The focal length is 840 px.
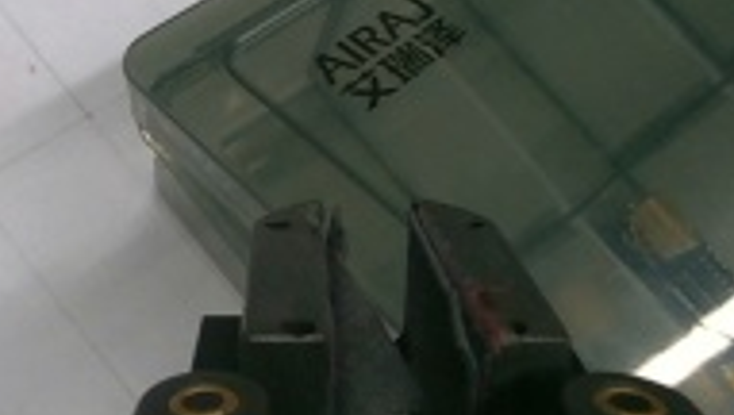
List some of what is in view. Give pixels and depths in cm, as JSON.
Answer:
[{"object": "lid", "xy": [390, 55], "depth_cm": 16.1}]

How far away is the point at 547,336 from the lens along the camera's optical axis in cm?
7.9

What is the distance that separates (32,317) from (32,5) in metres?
0.07

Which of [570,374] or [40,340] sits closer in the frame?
[570,374]

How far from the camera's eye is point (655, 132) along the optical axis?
17.3 centimetres

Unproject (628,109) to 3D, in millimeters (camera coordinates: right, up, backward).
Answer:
(51, 19, -173)

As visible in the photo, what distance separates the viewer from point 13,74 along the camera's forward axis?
183 mm

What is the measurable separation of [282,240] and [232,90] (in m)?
0.05

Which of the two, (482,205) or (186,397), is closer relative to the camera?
(186,397)

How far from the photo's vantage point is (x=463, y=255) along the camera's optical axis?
0.10m

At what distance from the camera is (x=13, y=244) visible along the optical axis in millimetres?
169

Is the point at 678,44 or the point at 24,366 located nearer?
the point at 24,366

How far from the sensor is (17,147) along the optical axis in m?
0.18

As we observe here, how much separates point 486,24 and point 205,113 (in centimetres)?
6.2

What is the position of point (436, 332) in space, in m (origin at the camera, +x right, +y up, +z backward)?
(0.007, -0.014, -0.094)

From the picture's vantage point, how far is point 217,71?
14.8cm

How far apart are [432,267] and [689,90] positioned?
104mm

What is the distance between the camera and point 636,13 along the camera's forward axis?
0.18 metres
